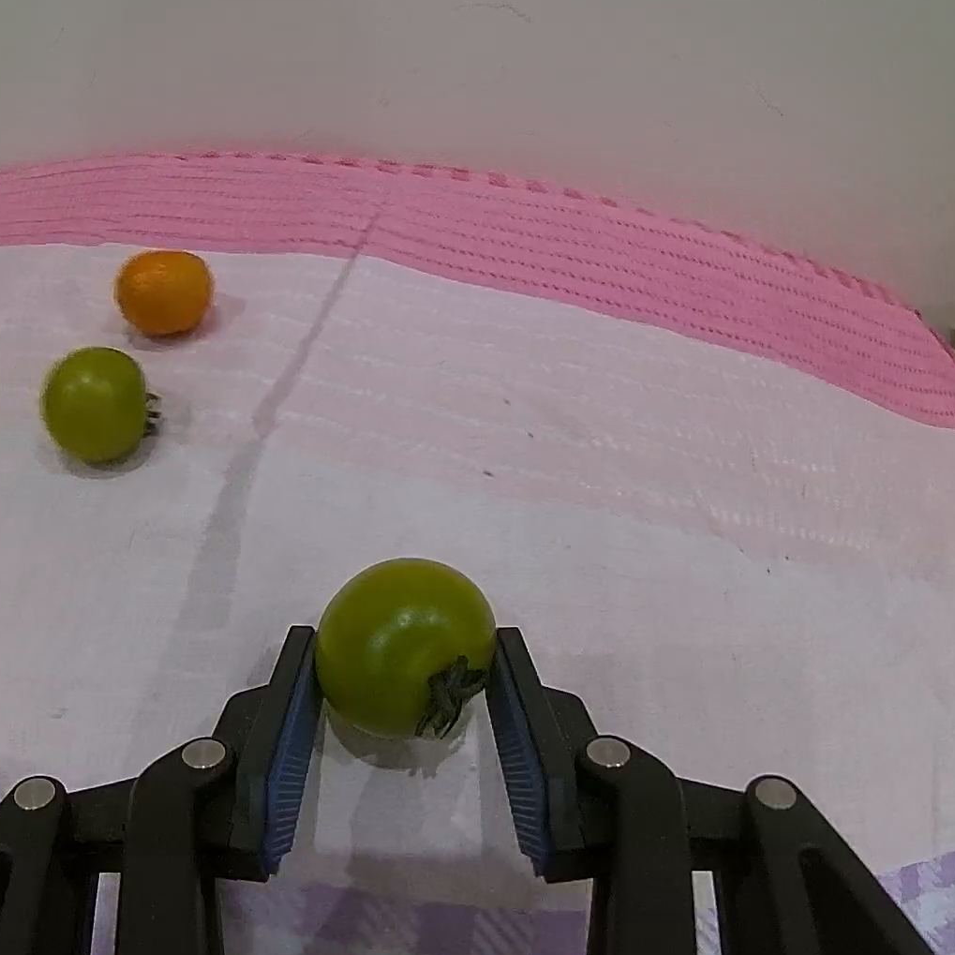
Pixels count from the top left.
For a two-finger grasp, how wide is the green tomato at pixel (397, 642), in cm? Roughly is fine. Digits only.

3

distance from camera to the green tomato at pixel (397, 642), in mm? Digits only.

101

